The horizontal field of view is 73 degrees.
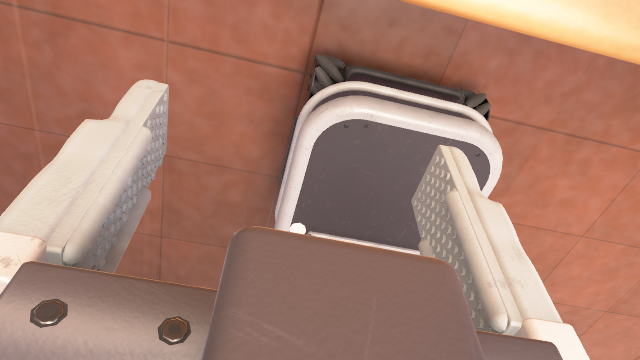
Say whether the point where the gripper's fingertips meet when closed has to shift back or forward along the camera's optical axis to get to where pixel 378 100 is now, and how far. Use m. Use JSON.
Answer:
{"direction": "forward", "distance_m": 0.600}

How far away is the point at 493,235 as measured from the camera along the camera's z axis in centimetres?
12.0

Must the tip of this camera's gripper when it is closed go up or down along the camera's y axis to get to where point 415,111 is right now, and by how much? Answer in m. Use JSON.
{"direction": "up", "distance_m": 0.109}

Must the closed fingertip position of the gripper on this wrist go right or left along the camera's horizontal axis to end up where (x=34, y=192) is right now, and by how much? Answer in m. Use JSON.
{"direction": "left", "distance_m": 0.054}

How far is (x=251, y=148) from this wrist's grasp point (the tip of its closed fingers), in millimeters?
941

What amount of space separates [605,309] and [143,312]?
1.79 m

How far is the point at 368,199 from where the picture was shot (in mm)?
862

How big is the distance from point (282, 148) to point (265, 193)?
15.5 cm

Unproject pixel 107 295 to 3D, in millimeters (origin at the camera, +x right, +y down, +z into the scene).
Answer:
(-33, 18, 67)

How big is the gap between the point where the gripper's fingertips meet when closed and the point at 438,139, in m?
0.66

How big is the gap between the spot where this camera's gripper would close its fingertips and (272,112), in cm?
88.2

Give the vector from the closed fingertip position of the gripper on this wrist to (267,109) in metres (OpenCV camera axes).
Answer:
(-0.117, -0.154, 0.858)

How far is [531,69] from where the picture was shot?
0.95 meters

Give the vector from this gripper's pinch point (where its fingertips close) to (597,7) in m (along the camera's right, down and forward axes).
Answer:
(0.122, -0.060, 0.022)

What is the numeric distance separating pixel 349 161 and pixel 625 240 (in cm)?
99.4

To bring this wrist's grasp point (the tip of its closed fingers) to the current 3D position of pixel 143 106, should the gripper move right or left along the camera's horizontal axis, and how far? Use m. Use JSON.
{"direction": "left", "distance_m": 0.046}

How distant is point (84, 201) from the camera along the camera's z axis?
9.4 centimetres

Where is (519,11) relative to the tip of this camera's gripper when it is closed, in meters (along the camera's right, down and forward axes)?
(0.090, -0.059, 0.024)

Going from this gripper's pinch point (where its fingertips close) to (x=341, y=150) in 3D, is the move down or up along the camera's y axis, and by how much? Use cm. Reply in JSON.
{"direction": "up", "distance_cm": 4.2}

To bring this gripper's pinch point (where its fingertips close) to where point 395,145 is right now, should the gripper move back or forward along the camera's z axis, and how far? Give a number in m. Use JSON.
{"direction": "forward", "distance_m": 0.627}
